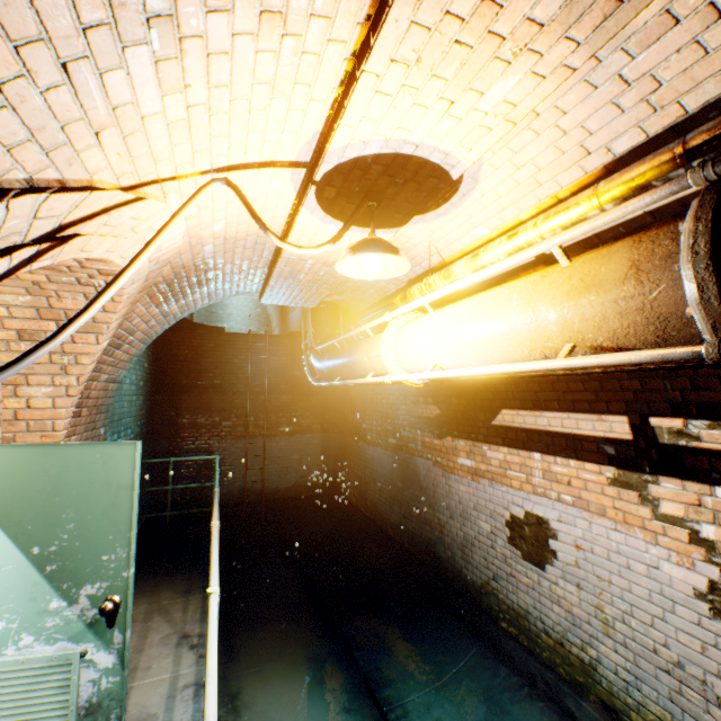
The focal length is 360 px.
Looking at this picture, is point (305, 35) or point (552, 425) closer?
point (305, 35)

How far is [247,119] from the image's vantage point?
1727 millimetres

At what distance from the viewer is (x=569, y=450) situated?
343 cm

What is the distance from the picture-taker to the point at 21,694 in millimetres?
2150

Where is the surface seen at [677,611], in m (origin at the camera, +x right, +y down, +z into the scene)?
(2.32, 1.84, 2.64)

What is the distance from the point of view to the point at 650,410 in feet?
8.95

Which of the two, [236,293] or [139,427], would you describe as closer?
[236,293]

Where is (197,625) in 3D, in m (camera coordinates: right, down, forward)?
(-1.72, 2.80, 3.81)

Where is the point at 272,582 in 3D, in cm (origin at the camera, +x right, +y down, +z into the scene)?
(-161, 405, 656)

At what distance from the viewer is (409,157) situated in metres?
1.99

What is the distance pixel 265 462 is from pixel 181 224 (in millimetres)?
7973

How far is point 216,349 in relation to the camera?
914 cm

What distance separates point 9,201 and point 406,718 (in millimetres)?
5147

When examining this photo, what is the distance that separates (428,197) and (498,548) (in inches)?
159

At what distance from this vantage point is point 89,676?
2232 millimetres

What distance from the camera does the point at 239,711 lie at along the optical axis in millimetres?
3914

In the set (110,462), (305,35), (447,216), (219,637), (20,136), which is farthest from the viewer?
(219,637)

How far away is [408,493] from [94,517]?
5.02m

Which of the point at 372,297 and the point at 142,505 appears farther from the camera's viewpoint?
the point at 142,505

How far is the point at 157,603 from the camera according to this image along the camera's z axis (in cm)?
421

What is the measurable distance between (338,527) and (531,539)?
5.55 metres

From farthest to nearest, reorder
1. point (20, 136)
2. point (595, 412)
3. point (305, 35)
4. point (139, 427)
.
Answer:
point (139, 427), point (595, 412), point (305, 35), point (20, 136)

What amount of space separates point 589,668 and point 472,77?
4.61m
